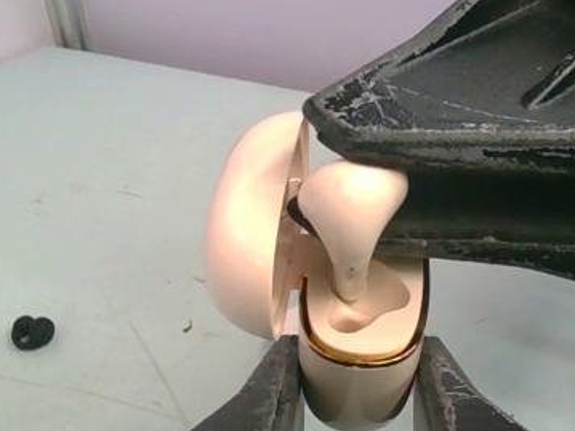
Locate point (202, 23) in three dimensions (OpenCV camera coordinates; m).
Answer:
(-0.093, -0.218, 0.826)

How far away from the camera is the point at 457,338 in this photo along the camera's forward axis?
425mm

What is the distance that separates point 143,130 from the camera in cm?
68.8

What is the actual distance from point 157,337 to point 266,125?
335 millimetres

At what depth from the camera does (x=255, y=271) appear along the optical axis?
0.107 metres

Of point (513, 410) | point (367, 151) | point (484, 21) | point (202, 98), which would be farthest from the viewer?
point (202, 98)

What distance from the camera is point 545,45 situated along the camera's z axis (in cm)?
12.7

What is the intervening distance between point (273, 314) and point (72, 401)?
0.329m

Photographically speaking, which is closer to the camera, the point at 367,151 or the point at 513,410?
the point at 367,151

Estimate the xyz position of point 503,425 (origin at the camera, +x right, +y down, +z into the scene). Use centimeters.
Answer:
(3.0, 2.9, 9.1)

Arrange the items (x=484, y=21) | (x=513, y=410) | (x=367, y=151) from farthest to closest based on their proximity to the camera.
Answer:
(x=513, y=410), (x=484, y=21), (x=367, y=151)

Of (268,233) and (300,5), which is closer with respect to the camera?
(268,233)

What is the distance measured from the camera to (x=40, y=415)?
395mm

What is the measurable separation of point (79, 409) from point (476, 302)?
25.6 centimetres

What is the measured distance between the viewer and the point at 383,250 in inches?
4.71

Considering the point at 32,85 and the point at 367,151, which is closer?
the point at 367,151

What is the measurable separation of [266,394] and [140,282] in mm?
394

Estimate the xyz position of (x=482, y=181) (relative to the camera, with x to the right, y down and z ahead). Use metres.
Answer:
(0.034, -0.006, 0.116)

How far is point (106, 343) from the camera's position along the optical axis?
0.442 metres

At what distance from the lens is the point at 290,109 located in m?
0.718

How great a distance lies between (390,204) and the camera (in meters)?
0.105

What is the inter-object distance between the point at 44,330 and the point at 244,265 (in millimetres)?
369
